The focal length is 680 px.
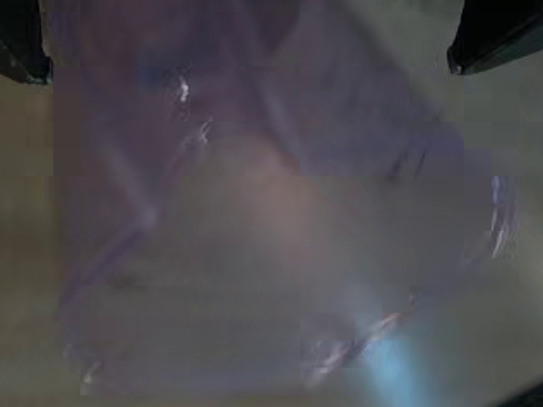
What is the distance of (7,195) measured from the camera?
10.22 inches

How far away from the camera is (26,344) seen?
1.203 ft

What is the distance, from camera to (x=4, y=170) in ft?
0.814

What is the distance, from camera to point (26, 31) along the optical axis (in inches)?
3.77
